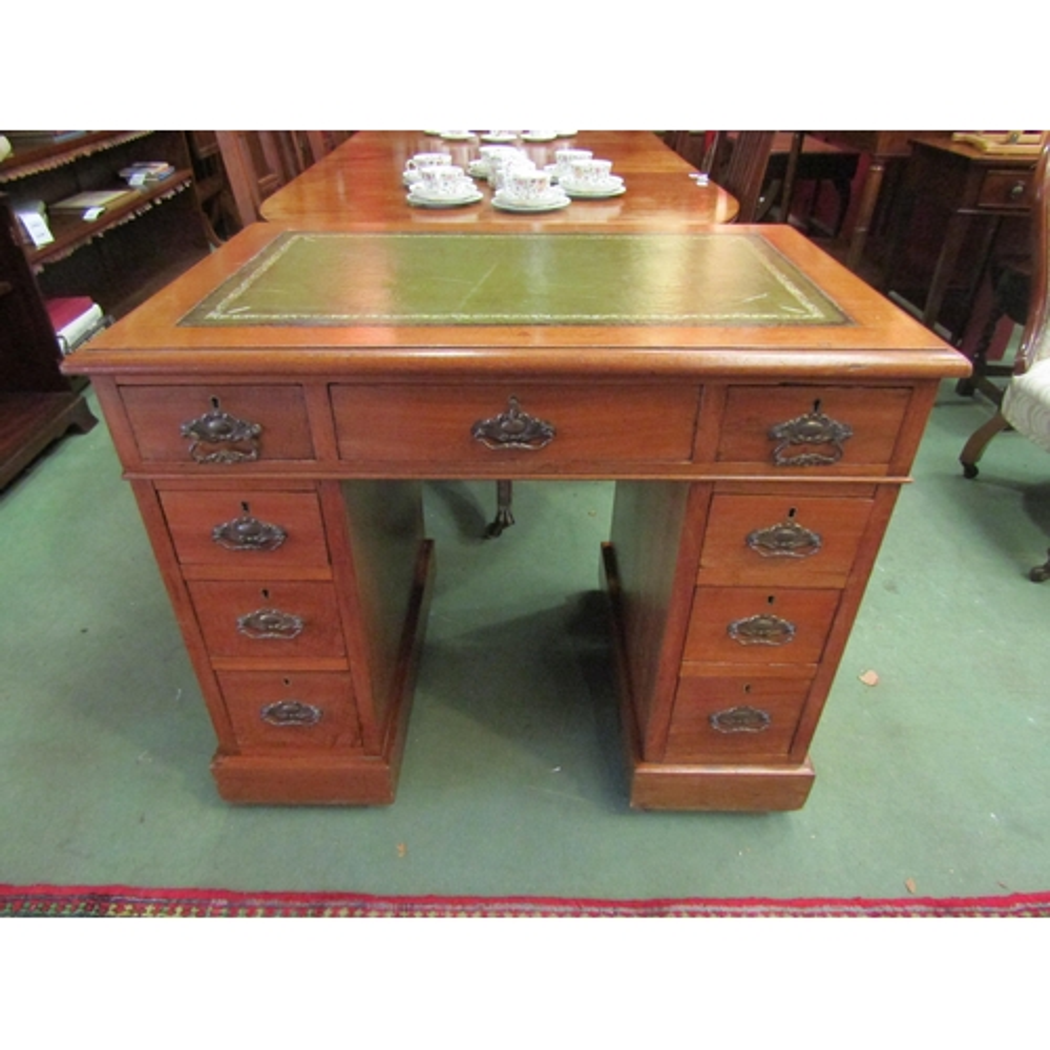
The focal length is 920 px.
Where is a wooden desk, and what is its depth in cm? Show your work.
Pixel: (538, 395)
Edges: (129, 477), (904, 477)
Span in the image = 904 − 129 = 775 px
Real span ≈ 100.3 cm
Depth = focal length × real span ÷ span in the image = 920 × 100.3 ÷ 775 = 119.1 cm
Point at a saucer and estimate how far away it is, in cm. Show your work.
Pixel: (442, 200)
Edges: (408, 200), (481, 198)
Span in the image = √((481 − 408)² + (200 − 198)²) = 73 px
Real span ≈ 13.6 cm
Depth = focal length × real span ÷ span in the image = 920 × 13.6 ÷ 73 = 171.4 cm
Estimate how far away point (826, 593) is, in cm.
124.5
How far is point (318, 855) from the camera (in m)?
1.385
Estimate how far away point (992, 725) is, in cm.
158.6
